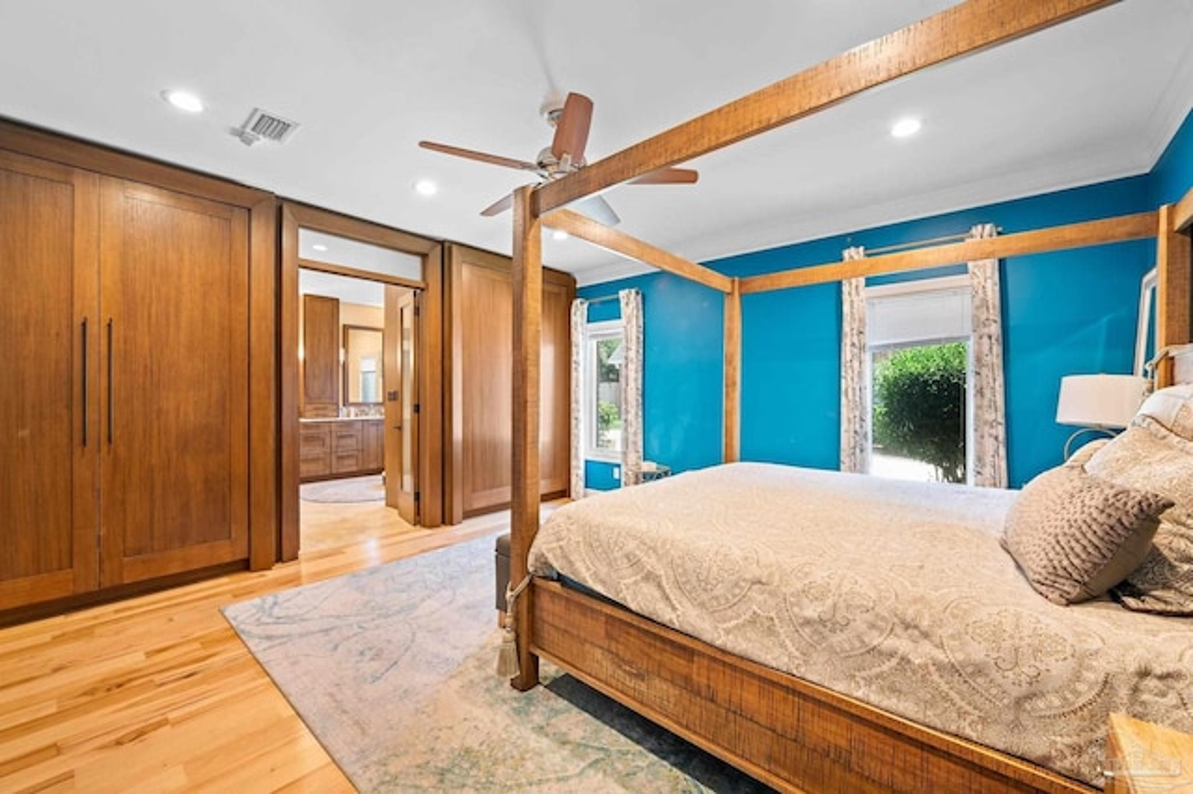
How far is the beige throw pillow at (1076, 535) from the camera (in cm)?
102.9
